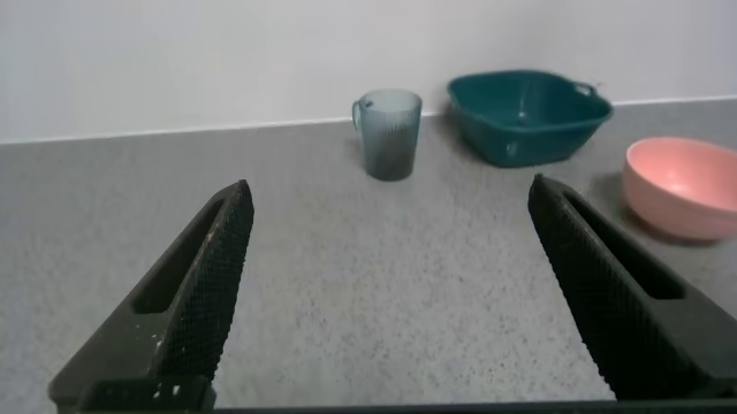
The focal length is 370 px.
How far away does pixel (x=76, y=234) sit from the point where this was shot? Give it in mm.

475 mm.

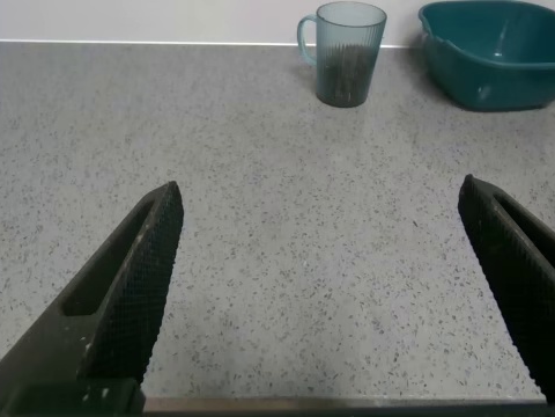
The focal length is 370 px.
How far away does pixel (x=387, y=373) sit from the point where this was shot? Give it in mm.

256 mm.

